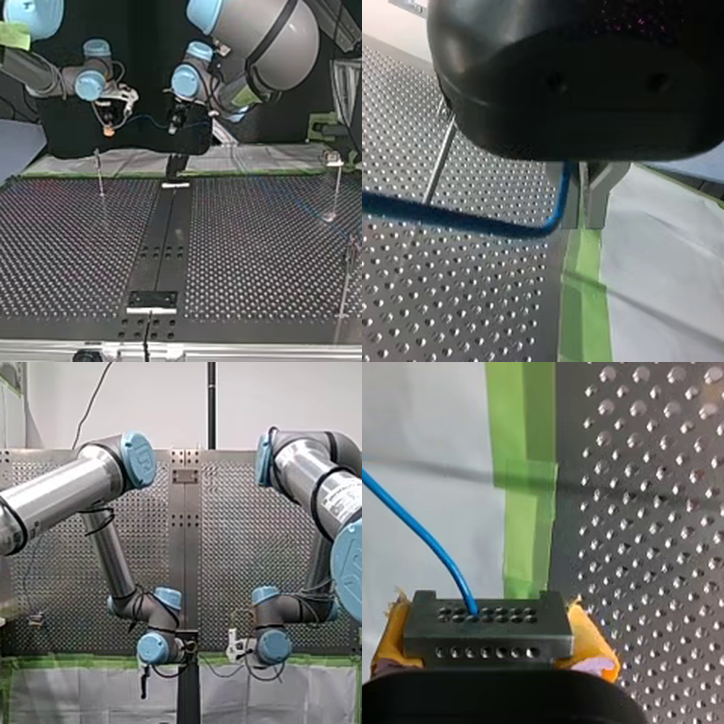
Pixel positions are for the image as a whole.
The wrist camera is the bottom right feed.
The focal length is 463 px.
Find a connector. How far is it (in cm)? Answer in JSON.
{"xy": [487, 622], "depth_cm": 11.8}
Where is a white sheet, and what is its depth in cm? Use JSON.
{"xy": [382, 570], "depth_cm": 49.4}
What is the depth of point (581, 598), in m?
0.380
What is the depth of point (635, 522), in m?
0.327
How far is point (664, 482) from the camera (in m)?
0.305
